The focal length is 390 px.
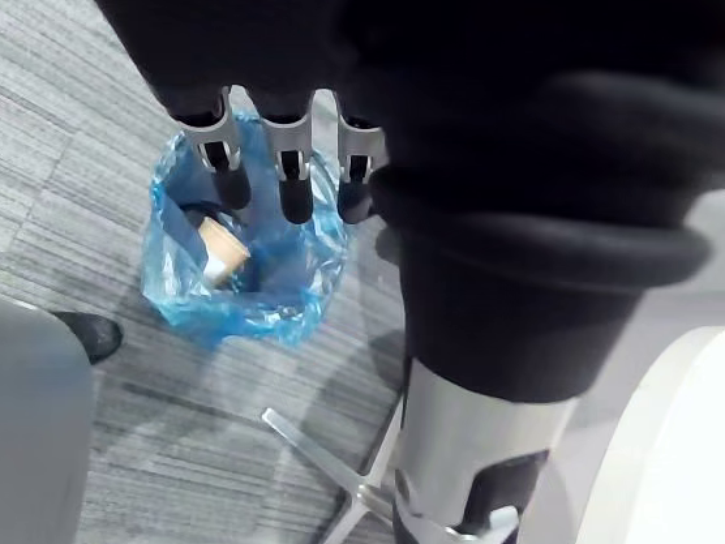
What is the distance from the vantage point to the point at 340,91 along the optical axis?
0.07m

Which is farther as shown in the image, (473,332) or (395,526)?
(395,526)

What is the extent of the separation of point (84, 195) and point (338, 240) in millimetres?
352

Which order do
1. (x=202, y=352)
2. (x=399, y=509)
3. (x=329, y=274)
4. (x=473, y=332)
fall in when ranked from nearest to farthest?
(x=473, y=332) < (x=399, y=509) < (x=329, y=274) < (x=202, y=352)

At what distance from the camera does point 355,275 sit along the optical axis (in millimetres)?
774

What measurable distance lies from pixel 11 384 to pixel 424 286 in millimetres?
136

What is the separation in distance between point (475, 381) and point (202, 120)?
11.5cm

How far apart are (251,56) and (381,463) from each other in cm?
76.2

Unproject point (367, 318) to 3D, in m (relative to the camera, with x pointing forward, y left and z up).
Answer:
(0.781, -0.008, -0.093)

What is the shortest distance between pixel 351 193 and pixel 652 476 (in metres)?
0.21

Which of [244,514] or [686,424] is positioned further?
[244,514]

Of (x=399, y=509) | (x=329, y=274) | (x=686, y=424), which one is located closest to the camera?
(x=399, y=509)

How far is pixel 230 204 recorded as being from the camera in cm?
18.0

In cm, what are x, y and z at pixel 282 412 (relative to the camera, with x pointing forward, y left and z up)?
(67.2, 13.7, -23.9)

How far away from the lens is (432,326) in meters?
0.06

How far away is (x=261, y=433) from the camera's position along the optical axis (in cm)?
65.0

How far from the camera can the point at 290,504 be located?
0.67 meters

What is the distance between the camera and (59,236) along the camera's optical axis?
0.52 meters

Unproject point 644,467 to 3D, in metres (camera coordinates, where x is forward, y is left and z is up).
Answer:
(0.201, -0.145, -0.101)

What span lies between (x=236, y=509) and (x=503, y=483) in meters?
0.68

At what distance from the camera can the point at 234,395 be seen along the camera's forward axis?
2.062ft

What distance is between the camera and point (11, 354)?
12.6 cm

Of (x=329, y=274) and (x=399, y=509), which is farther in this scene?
(x=329, y=274)
